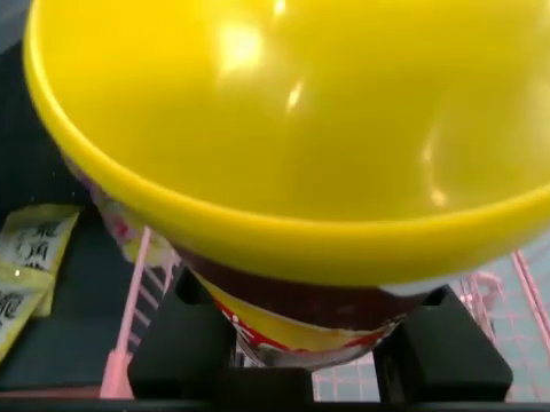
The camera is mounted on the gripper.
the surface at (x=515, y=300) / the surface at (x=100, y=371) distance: 52 cm
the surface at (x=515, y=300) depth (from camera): 44 cm
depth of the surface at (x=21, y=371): 50 cm
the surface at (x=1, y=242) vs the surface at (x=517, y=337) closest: the surface at (x=517, y=337)
